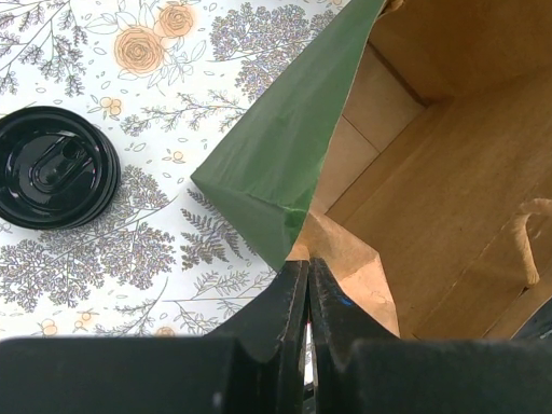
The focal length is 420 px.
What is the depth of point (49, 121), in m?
0.306
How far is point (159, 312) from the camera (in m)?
0.369
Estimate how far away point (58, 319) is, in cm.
35.3
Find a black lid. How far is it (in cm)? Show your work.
Pixel: (45, 165)
Opposite edges: (47, 107), (47, 229)
Apparent size = 229 - 107 = 122 px
Actual size ≈ 8.8 cm
Distance from the camera = focal length × actual size / apparent size = 420 × 8.8 / 122 = 30.3 cm
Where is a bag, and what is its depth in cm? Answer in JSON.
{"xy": [508, 90], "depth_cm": 28.7}
